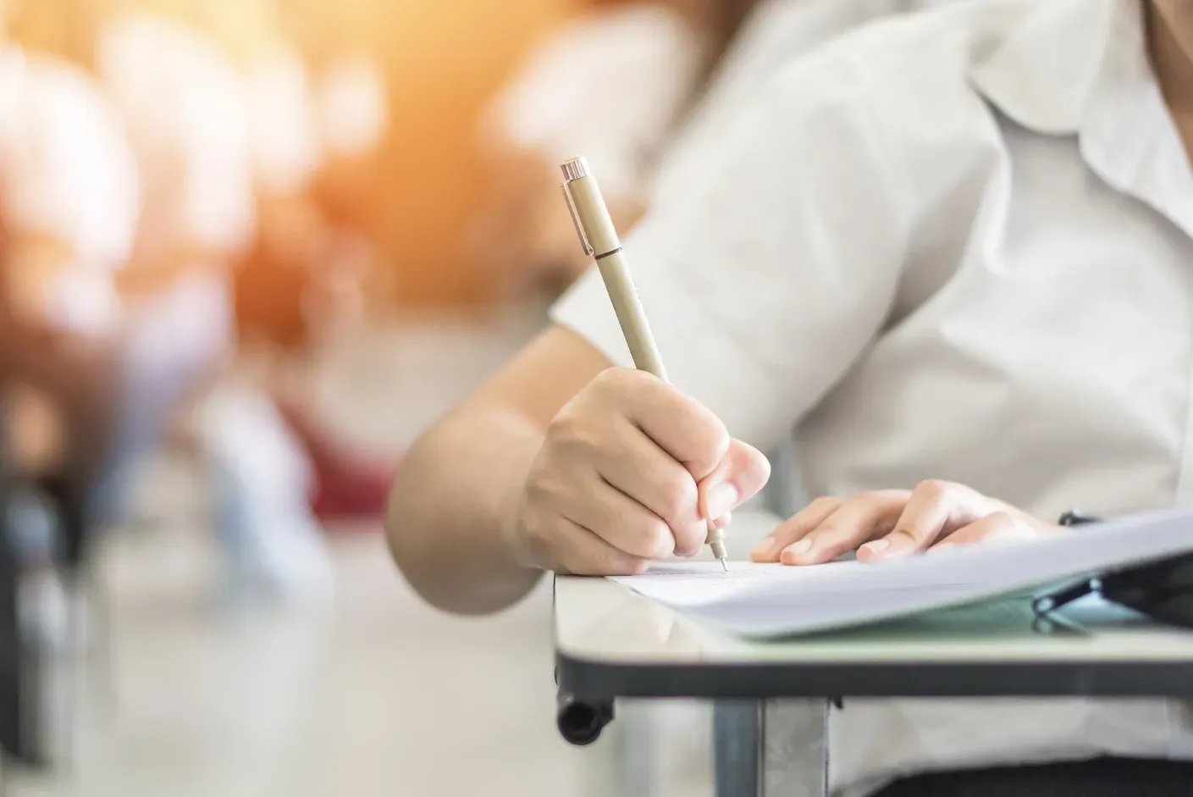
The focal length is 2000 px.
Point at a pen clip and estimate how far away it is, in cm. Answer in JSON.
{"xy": [577, 221], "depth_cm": 63.8}
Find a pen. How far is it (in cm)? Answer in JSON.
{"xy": [618, 286], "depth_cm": 64.3}
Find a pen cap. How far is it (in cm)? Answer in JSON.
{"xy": [591, 207], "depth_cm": 63.4}
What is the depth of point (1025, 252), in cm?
77.9
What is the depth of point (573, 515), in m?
0.618
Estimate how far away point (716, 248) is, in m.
0.778
